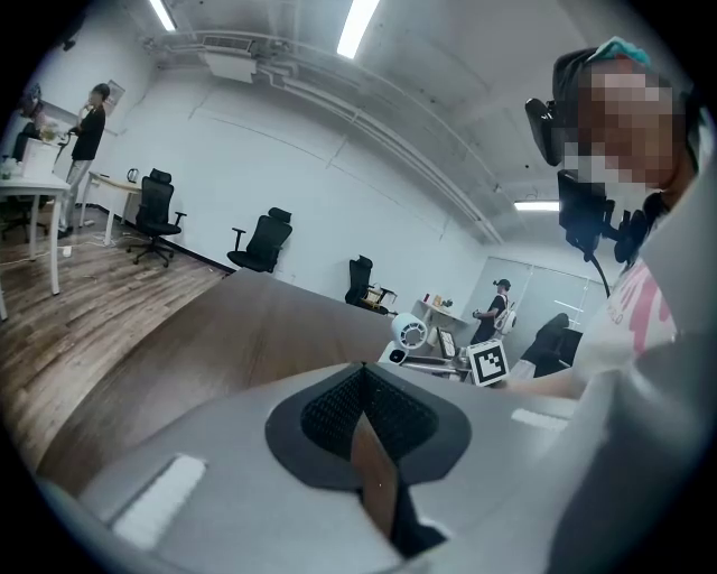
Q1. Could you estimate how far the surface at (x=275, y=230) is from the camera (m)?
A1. The depth is 2.11 meters.

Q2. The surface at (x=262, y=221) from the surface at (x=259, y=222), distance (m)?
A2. They're about 0.05 meters apart.

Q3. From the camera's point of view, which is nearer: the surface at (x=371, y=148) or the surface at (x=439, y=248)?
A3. The surface at (x=371, y=148) is nearer.

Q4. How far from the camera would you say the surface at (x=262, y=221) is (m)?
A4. Maybe 2.08 meters.

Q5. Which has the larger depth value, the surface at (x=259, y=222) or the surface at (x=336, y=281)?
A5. The surface at (x=336, y=281) is deeper.

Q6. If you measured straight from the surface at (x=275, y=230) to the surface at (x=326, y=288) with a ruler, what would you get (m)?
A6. Looks like 1.19 meters.

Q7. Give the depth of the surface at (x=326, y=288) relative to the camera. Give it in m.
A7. It's roughly 2.73 meters from the lens.

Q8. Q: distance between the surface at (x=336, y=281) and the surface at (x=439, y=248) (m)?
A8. Looks like 2.18 meters.

